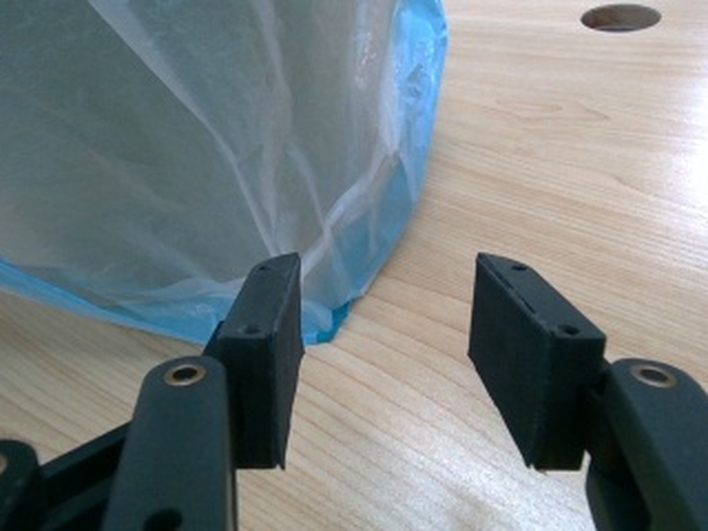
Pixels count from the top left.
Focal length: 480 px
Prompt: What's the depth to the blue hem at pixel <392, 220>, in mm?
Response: The depth is 209 mm.

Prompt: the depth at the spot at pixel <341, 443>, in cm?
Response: Its depth is about 15.5 cm.

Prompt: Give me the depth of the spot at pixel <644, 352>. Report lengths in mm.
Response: 161 mm or so.

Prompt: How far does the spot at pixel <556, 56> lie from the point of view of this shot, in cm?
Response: About 31.0 cm from the camera.

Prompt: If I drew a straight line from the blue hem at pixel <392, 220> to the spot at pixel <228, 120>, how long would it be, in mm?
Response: Somewhere around 89 mm.

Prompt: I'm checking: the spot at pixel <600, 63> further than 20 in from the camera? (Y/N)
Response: N

